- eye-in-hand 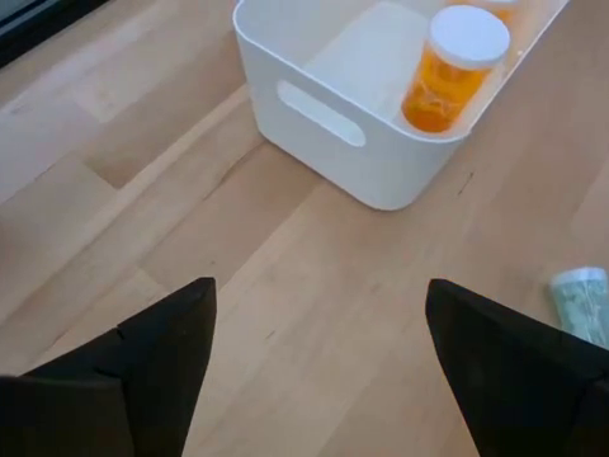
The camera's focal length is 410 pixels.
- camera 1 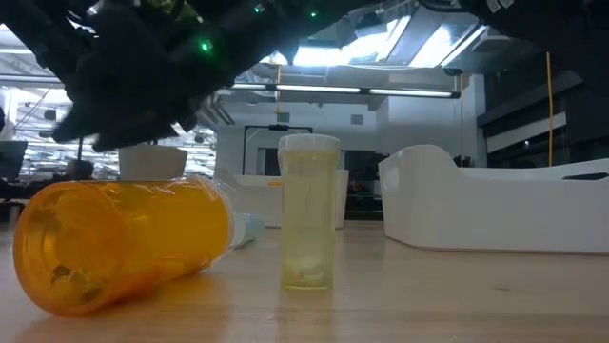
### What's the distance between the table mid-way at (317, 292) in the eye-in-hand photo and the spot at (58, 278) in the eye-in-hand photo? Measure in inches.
5.8 in.

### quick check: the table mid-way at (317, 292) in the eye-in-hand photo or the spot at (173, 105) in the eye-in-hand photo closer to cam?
The table mid-way at (317, 292) in the eye-in-hand photo.

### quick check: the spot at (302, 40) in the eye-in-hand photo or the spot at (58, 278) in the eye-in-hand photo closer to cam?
The spot at (58, 278) in the eye-in-hand photo.

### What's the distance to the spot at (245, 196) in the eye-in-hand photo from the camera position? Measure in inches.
10.2 in.

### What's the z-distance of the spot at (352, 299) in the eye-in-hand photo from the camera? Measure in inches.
9.2 in.

